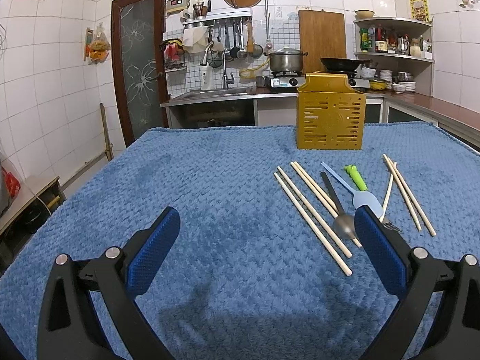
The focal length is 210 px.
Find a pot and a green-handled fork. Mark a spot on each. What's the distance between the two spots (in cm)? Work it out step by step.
Pot: at (286, 61), depth ≈ 137.4 cm
Green-handled fork: at (356, 177), depth ≈ 33.2 cm
Offset in the image plane ≈ 65.7 cm
Depth offset = 137.4 − 33.2 = 104.2 cm
Total distance = √(offset in the image plane² + depth offset²) = √(65.7² + 104.2²) = 123.2 cm
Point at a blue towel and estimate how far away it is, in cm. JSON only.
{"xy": [214, 191], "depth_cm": 32.5}
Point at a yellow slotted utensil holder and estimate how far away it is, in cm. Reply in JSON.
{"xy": [330, 116], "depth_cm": 43.9}
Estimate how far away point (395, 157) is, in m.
0.413
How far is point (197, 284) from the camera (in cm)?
17.0
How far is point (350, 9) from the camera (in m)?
1.557
